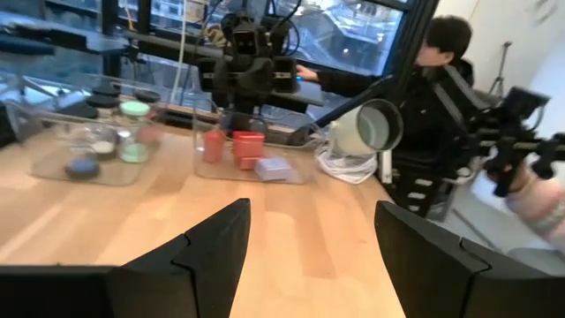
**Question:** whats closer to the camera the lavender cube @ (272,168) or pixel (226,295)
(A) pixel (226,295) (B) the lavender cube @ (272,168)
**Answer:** (A)

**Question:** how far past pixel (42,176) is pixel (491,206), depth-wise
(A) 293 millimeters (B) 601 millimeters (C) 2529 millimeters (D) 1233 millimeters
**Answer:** (C)

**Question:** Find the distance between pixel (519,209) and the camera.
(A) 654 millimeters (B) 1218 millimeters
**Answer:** (A)

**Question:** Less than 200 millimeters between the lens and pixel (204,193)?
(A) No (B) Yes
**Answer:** (A)

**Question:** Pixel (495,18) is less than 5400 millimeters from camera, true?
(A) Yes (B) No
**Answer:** (A)

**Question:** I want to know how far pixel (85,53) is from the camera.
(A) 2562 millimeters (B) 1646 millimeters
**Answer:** (B)

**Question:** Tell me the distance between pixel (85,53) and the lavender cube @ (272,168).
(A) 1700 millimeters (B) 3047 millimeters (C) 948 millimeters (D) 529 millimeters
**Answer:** (A)

